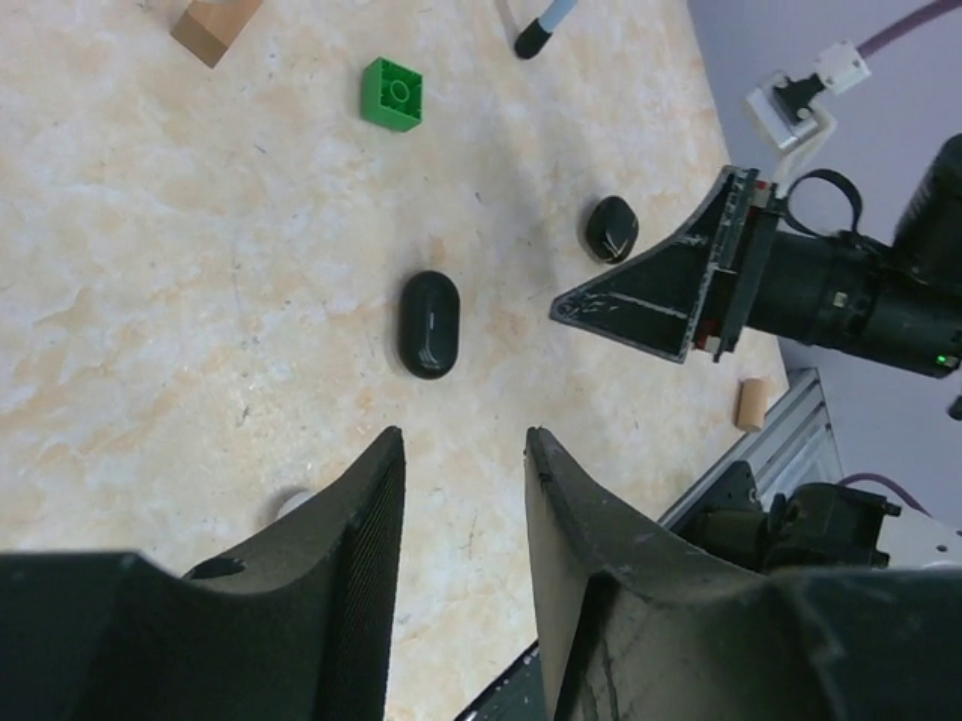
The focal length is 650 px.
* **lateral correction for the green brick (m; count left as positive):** +0.046
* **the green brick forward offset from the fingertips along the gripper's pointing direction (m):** 0.305
